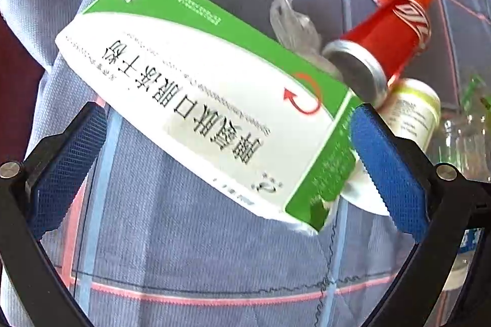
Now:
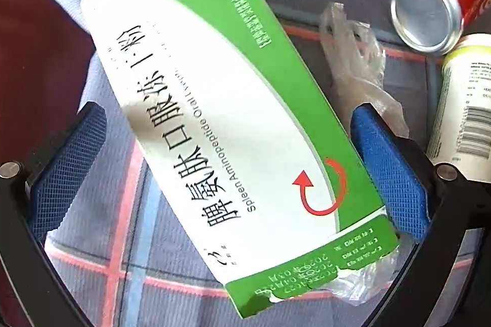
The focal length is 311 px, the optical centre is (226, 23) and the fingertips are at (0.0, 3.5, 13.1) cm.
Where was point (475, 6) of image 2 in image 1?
[401, 66]
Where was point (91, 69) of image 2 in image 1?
[40, 91]
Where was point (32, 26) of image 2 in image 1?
out of view
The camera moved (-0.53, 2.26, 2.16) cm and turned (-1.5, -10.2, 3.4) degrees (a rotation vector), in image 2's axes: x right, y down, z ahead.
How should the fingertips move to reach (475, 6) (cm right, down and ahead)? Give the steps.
Same point in image 1: (401, 66)
Lens distortion: too large to triangulate
Depth by eye ≈ 14.6 cm
Right of the camera ≈ 15.4 cm
Down from the camera ≈ -1.0 cm
From the fingertips = (right, down, depth) − fingertips = (15.4, -1.0, 14.6) − (0.0, 3.5, 13.1) = (15.4, -4.5, 1.5) cm
Between the fingers? no
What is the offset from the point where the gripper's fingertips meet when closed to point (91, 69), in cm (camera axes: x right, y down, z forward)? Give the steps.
Same point in image 1: (40, 91)
Lens distortion: too large to triangulate
Depth by eye ≈ 15.7 cm
Right of the camera ≈ -7.3 cm
Down from the camera ≈ 2.5 cm
From the fingertips = (right, down, depth) − fingertips = (-7.3, 2.5, 15.7) − (0.0, 3.5, 13.1) = (-7.3, -1.0, 2.6) cm
Between the fingers? no
